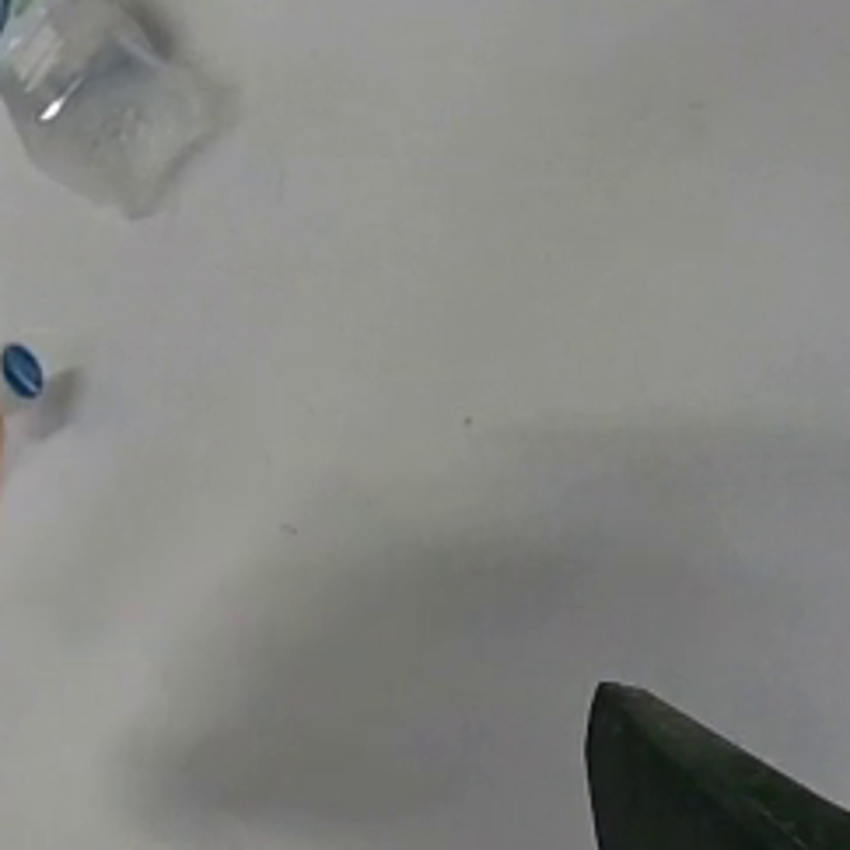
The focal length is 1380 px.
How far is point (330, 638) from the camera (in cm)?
44.9
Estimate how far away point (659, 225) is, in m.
0.411
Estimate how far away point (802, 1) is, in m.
0.400
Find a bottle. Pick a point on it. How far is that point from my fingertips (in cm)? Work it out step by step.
Where the fingertips would meet: pixel (204, 715), depth ≈ 14.9 cm
Bottle: pixel (106, 113), depth ≈ 60.8 cm
Ahead = object depth - fingertip depth = 60.8 - 14.9 = 45.9 cm
Right of the fingertips ≈ -6.1 cm
Down from the fingertips ≈ -20.8 cm
Straight-line distance = sqrt(ahead^2 + right^2 + down^2) = sqrt(45.9^2 + (-6.1)^2 + (-20.8)^2) = 50.8 cm
